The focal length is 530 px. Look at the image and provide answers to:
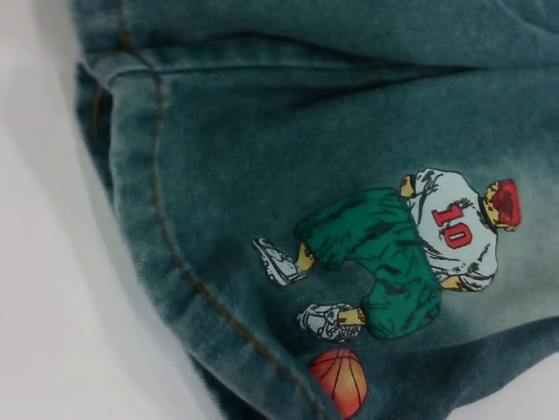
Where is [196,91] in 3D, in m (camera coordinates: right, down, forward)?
(-0.025, -0.039, 0.172)

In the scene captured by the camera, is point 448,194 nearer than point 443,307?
No

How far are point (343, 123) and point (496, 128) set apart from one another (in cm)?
10.4

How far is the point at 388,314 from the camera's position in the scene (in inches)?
8.08

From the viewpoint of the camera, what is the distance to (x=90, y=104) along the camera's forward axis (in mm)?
171

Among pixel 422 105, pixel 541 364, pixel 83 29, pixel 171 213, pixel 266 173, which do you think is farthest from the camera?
pixel 541 364

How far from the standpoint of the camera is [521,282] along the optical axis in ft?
0.829

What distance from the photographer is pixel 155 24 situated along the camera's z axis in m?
0.164

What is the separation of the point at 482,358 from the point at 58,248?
182 millimetres

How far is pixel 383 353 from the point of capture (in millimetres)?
212

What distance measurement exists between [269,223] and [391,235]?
0.178ft

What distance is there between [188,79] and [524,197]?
0.194 meters

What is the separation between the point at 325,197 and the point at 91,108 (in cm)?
9.4

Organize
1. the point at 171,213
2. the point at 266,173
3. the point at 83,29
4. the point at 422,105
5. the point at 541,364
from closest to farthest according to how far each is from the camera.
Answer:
the point at 83,29
the point at 171,213
the point at 266,173
the point at 422,105
the point at 541,364

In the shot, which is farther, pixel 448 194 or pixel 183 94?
pixel 448 194

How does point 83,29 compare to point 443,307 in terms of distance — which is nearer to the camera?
point 83,29

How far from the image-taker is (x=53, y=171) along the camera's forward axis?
169mm

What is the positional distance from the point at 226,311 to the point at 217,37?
9.1 centimetres

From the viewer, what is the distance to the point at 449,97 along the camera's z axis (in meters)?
0.245

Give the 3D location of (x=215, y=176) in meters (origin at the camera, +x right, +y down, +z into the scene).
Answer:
(-0.021, -0.013, 0.189)

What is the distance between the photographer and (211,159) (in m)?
0.187

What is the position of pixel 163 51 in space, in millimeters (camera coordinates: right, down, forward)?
(-35, -51, 167)

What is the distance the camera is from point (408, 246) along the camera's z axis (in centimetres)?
22.3
